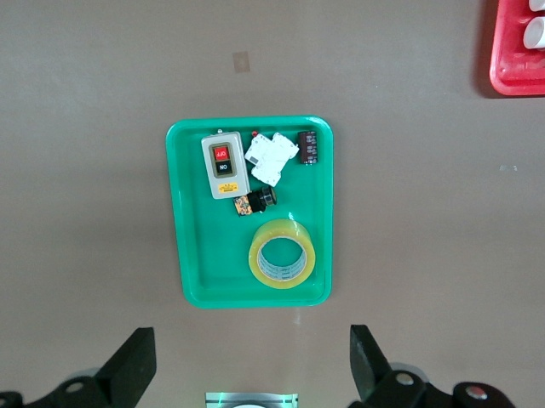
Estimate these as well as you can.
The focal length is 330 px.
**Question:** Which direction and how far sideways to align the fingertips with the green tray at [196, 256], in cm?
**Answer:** left 13.2

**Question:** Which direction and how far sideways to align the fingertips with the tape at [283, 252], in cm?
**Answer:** right 2.4

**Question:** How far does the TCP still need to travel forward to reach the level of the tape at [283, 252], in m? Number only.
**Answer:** 0.428

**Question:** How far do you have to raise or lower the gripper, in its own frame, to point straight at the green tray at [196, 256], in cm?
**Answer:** down 6.2

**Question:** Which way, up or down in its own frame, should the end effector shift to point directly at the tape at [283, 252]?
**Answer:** down

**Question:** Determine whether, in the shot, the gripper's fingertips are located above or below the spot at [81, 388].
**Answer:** above

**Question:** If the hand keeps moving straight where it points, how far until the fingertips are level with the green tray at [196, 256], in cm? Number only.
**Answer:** 42.4

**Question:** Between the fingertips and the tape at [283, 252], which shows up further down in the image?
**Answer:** the fingertips

